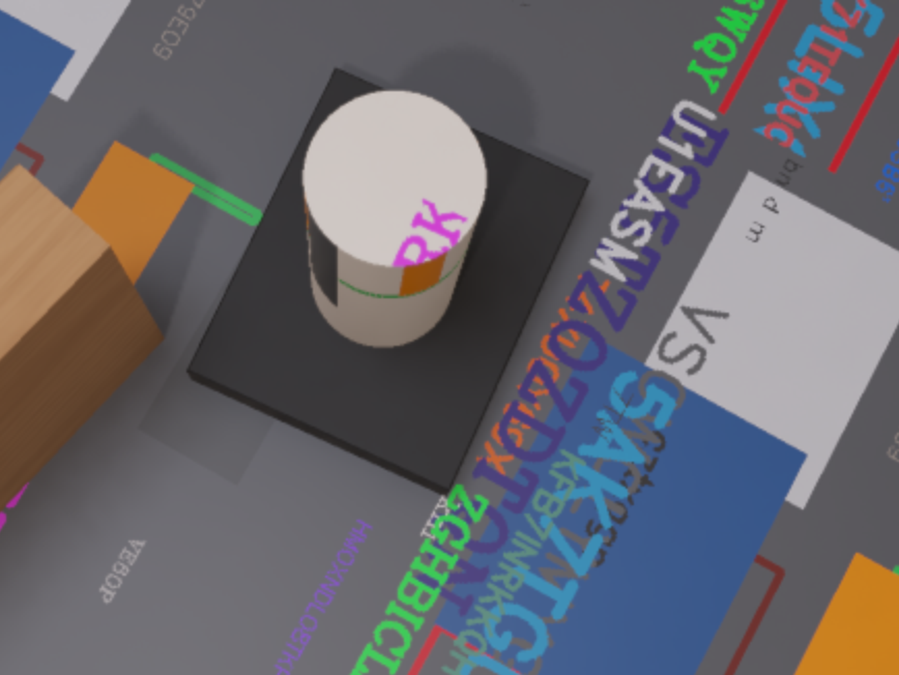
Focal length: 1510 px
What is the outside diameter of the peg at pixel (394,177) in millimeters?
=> ~29 mm
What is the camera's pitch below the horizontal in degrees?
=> ~78 degrees
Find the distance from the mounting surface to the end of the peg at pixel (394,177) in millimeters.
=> ~67 mm
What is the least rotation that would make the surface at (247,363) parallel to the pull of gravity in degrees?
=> ~90 degrees
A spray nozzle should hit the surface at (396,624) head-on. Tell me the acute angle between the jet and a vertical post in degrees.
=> ~0 degrees
